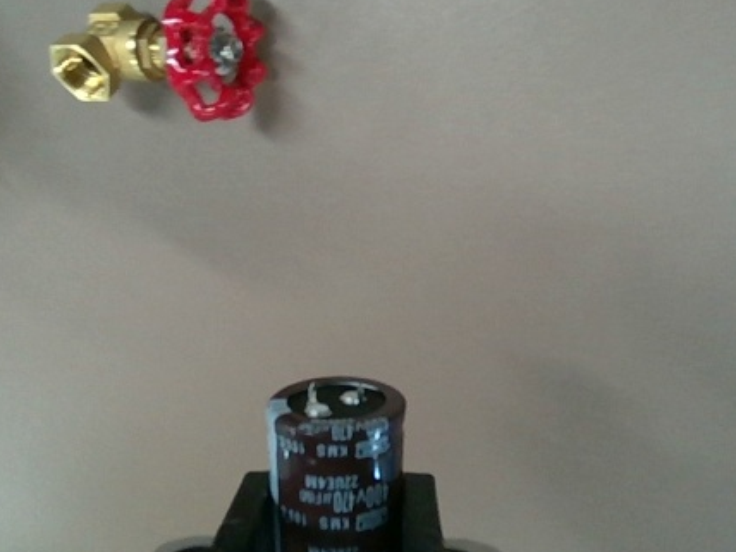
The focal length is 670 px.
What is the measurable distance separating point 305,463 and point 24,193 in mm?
248

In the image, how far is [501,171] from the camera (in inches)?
10.01

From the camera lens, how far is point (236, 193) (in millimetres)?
287

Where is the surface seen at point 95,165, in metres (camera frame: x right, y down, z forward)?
(-0.123, -0.050, 0.302)

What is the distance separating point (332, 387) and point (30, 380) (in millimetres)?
264

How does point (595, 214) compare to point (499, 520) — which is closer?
point (595, 214)

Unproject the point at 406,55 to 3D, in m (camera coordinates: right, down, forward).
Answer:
(0.015, -0.083, 0.251)

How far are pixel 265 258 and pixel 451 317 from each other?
84mm

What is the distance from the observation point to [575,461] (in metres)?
0.28

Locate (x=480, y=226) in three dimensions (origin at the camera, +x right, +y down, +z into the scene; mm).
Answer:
(44, -20, 263)

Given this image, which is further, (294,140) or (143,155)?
(143,155)

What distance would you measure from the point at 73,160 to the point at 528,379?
0.22m

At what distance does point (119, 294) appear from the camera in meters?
0.32

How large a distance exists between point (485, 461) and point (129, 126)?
0.21 m

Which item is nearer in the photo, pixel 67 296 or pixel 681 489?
pixel 681 489

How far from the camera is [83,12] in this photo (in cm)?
28.1

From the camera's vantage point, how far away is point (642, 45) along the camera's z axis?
228mm

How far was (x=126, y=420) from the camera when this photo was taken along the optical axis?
1.124 ft

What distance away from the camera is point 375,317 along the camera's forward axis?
287mm

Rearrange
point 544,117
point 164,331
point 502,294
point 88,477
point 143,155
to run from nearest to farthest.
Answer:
point 544,117 < point 502,294 < point 143,155 < point 164,331 < point 88,477

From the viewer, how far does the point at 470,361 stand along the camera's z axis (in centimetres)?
28.2

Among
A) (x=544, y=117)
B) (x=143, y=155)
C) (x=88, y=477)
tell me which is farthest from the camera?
(x=88, y=477)

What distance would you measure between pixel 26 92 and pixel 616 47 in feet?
0.82
